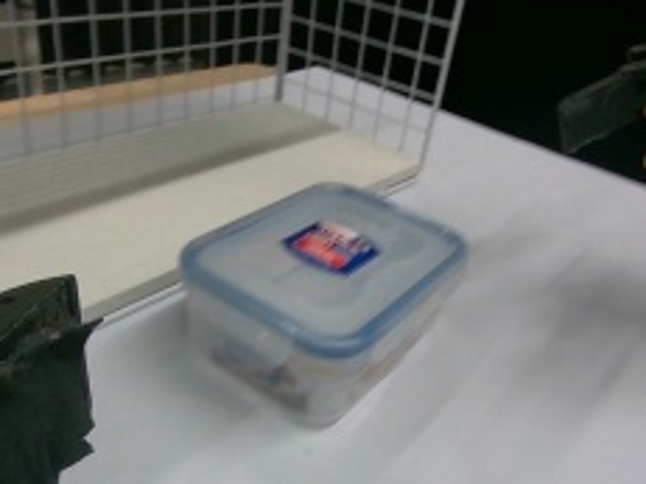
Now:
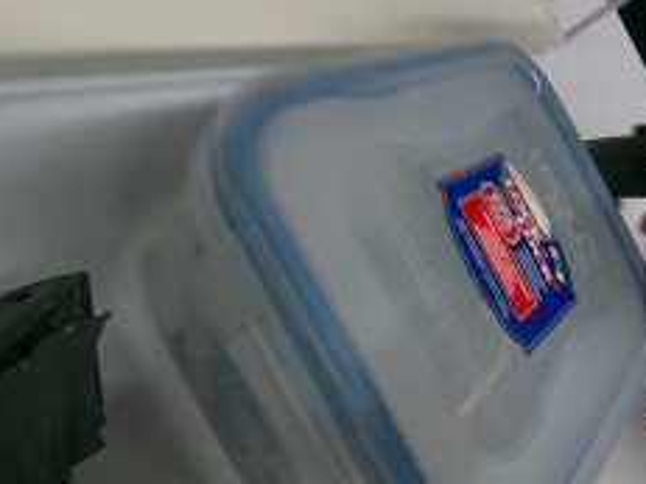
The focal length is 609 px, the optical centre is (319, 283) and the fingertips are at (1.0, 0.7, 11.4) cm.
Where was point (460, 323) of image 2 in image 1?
[301, 277]
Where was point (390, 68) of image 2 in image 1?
[251, 216]
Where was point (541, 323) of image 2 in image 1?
[353, 266]
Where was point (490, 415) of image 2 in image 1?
[327, 298]
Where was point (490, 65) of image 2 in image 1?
[307, 195]
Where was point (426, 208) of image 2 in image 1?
[275, 250]
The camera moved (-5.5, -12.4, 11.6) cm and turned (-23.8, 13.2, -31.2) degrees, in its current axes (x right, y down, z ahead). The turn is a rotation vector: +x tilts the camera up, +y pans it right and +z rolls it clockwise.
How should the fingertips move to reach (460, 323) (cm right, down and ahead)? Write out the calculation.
In image 1: (301, 277)
Lens distortion: small
With the camera's turn undone = (301, 277) rotated by (23.8, -13.2, 31.2) degrees = (235, -36)
Disparity in y = -36 - 323 = -359 px
Pixels from centre = -36 - 283 = -319 px
Depth = (focal length * move down - pixels from centre * move ahead) / disparity = (609 * (-12.4) - (-319) * 11.6) / (-359) = (-7551.6 - (-3700.4)) / (-359) = -3851.2 / (-359) = 10.7 cm
Right of the camera = (x - centre x) * depth / focal length = (460 - 319) * 10.7 / 609 = 2.5 cm
Down from the camera = (y - centre y) * depth / focal length = (323 - 283) * 10.7 / 609 = 0.7 cm
Offset = (right, down, depth) - fingertips = (2.5, 0.7, 10.7) - (1.0, 0.7, 11.4) = (1.5, 0.0, -0.7) cm
Between the fingers? yes
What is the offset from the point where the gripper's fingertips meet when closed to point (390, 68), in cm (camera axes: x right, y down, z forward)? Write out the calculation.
In image 1: (251, 216)
Lens distortion: small
With the camera's turn undone = (251, 216) rotated by (23.8, -13.2, 31.2) degrees = (218, -144)
Disparity in y = -144 - 68 = -212 px
Pixels from centre = -144 - 283 = -427 px
Depth = (focal length * move down - pixels from centre * move ahead) / disparity = (609 * (-12.4) - (-427) * 11.6) / (-212) = (-7551.6 - (-4953.2)) / (-212) = -2598.4 / (-212) = 12.3 cm
Right of the camera = (x - centre x) * depth / focal length = (390 - 319) * 12.3 / 609 = 1.4 cm
Down from the camera = (y - centre y) * depth / focal length = (68 - 283) * 12.3 / 609 = -4.3 cm
Offset = (right, down, depth) - fingertips = (1.4, -4.3, 12.3) - (1.0, 0.7, 11.4) = (0.4, -5.0, 0.9) cm
Between the fingers? no
